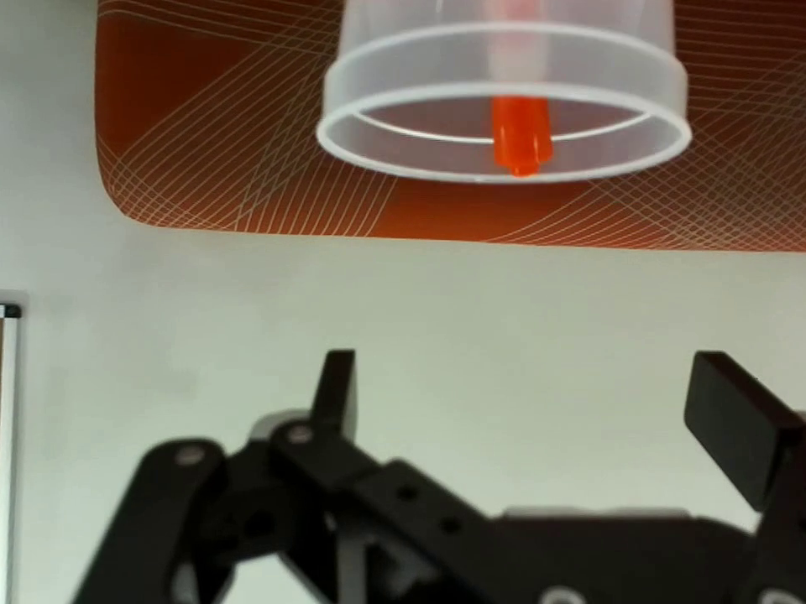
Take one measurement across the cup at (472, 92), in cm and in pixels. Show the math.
Physical size ~ 8.0 cm
Edges: (323, 92), (687, 92)
Size in pixels = 687 - 323 = 364 px
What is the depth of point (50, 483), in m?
1.003
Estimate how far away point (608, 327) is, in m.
1.060
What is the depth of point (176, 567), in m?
0.083
